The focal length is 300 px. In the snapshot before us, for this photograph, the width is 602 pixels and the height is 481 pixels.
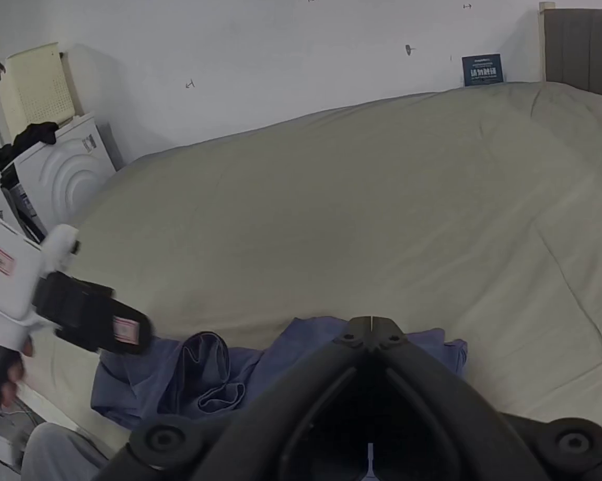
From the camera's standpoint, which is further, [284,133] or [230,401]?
[284,133]

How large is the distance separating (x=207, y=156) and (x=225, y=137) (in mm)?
250

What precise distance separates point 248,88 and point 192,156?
0.387 metres

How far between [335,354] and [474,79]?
50.33 inches

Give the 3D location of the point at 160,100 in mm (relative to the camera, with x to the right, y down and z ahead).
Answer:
(-727, -635, 1268)

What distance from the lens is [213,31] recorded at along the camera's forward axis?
1.026 meters

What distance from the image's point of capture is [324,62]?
1031 millimetres

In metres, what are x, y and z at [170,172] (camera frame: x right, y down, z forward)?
(-0.474, -0.219, 0.991)

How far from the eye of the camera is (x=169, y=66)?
3.783ft

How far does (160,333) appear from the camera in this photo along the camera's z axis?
0.398 m

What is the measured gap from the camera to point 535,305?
241 mm

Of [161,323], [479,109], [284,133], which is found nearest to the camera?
[161,323]

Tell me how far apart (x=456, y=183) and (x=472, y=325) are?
279 millimetres

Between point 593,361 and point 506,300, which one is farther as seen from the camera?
point 506,300

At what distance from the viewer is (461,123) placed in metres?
0.626

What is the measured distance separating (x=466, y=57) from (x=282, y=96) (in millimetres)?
790

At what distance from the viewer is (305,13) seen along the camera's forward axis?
920 mm

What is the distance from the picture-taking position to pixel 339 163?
64.1 cm

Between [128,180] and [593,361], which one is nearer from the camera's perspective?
[593,361]

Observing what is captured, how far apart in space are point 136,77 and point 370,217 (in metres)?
1.426

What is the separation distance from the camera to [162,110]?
1.299 m

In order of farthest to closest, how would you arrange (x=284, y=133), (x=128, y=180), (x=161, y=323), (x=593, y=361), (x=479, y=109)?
1. (x=128, y=180)
2. (x=284, y=133)
3. (x=479, y=109)
4. (x=161, y=323)
5. (x=593, y=361)

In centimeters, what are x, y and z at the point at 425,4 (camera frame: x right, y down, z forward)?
(42.5, -88.4, 79.8)
